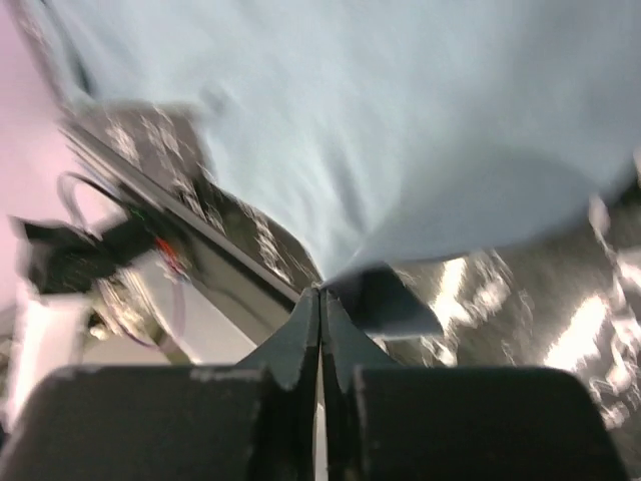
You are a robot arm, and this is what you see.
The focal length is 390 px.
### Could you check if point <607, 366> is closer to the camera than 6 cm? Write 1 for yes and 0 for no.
0

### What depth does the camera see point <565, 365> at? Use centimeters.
It's roughly 16.6 cm from the lens.

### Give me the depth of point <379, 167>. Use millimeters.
Depth: 178 mm.

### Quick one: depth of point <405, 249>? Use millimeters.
Looks like 173 mm.

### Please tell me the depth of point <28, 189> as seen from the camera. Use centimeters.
I'd estimate 67.1 cm.

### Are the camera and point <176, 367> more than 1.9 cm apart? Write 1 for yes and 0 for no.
1

